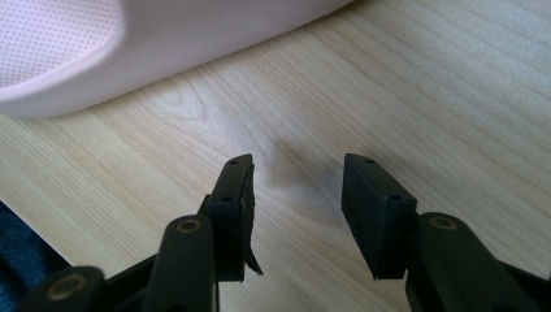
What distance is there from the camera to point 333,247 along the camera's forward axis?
12.4cm

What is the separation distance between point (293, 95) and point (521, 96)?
8.3 centimetres

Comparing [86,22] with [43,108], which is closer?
[86,22]

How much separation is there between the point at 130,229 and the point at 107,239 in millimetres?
17

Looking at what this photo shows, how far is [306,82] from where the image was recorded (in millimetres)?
117

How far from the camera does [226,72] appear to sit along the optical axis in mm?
124

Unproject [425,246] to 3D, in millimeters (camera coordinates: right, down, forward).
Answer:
(33, 20, 61)

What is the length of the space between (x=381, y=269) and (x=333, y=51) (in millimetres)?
82

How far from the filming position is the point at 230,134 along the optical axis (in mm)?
127

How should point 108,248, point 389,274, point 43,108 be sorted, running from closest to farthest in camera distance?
point 389,274, point 43,108, point 108,248

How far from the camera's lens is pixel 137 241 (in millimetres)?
146

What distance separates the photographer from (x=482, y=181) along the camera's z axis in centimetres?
10.8

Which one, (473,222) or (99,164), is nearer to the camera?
(473,222)

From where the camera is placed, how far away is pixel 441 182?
11.1 centimetres

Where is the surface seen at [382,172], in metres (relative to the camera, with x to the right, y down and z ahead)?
(0.031, 0.005, 0.080)

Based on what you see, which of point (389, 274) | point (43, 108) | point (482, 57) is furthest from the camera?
point (43, 108)

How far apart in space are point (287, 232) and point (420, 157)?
0.209 feet

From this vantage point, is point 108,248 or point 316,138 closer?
point 316,138

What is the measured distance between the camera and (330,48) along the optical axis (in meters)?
0.11

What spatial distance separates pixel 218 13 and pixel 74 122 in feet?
0.34

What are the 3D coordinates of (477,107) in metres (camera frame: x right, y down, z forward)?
(0.076, -0.018, 0.105)

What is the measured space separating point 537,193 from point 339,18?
99 mm

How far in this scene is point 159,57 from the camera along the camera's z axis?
0.11m
